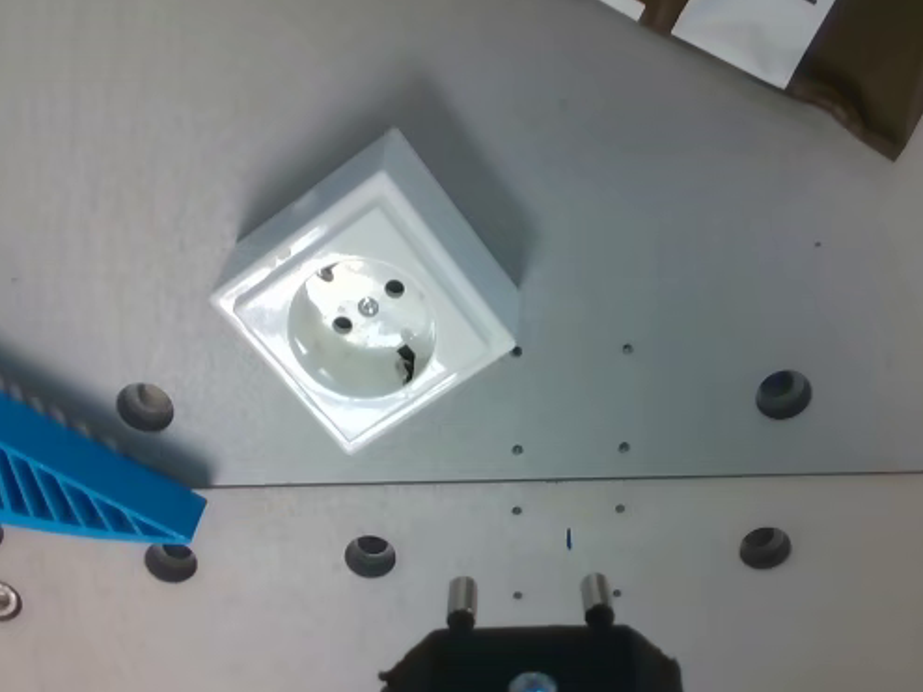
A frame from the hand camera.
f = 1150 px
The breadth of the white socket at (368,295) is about 2.7 inches.
